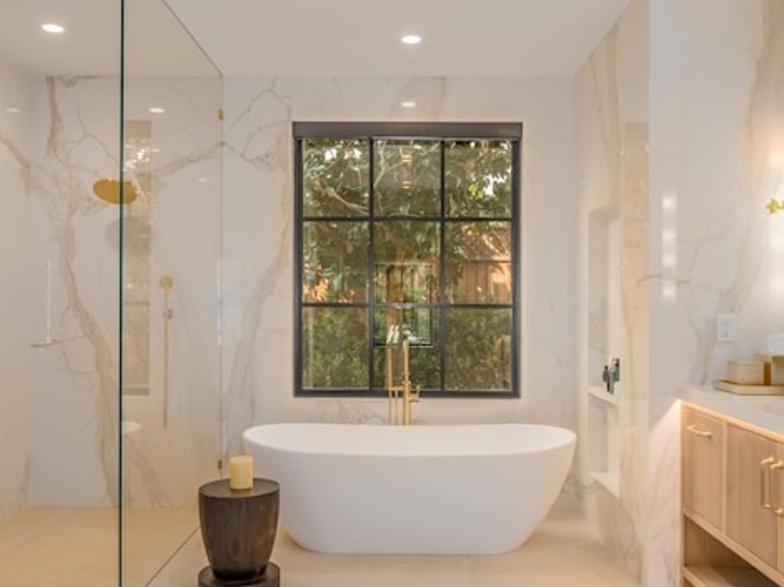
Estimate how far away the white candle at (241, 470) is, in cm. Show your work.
Edges: (241, 454), (241, 490)
Physical size: about 15.9 cm
Size in the image = 490 - 454 = 36 px
Focal length: about 710 px
Depth = focal length * physical size / size in the image = 710 * 15.9 / 36 = 313.6 cm
